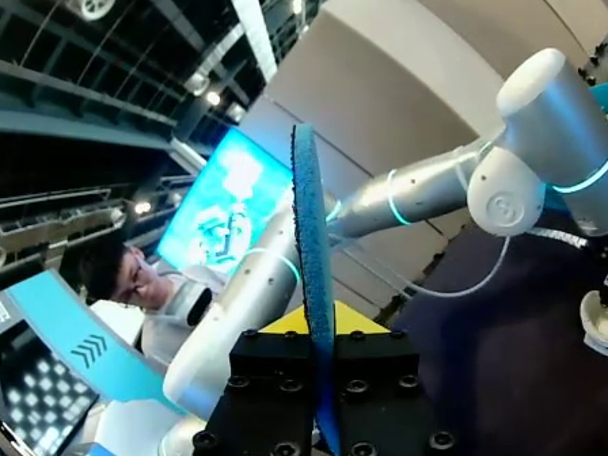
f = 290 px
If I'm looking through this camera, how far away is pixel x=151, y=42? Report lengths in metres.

4.31 metres

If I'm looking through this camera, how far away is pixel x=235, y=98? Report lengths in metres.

7.10 metres

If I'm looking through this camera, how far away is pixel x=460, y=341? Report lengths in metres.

0.61 metres

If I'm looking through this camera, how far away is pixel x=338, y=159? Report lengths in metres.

1.90 metres

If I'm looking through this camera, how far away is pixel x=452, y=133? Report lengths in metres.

1.56 metres

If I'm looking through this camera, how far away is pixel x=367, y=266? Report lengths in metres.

2.06 metres

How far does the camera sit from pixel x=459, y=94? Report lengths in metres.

1.49 metres

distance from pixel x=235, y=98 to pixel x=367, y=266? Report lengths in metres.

6.73 metres

